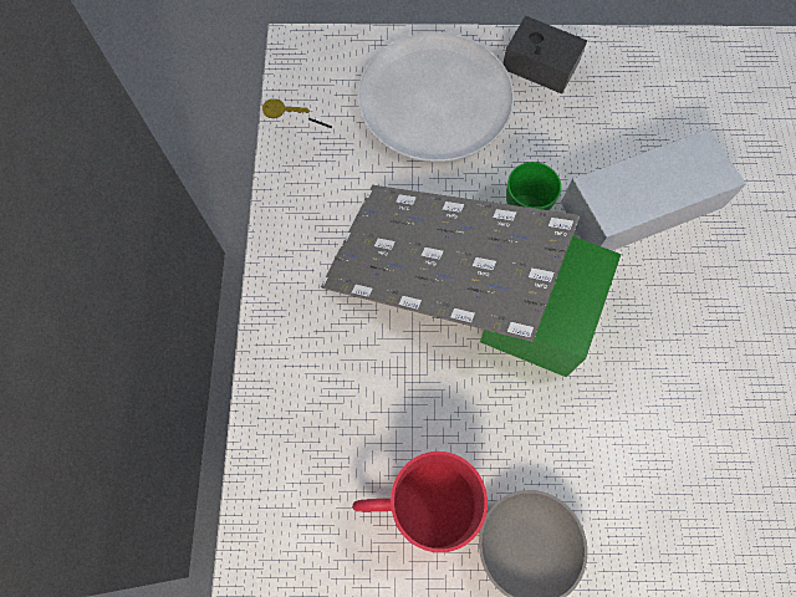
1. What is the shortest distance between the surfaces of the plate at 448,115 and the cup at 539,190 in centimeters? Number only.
7
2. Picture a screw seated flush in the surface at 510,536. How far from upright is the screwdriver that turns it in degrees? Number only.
0
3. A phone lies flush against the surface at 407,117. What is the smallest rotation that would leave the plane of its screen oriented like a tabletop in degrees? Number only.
0
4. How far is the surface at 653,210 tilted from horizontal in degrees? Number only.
1
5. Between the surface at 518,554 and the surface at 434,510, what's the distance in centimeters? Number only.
9
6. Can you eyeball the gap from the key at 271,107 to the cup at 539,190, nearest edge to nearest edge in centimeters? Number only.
27
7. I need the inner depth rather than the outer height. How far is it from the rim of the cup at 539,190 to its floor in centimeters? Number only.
6
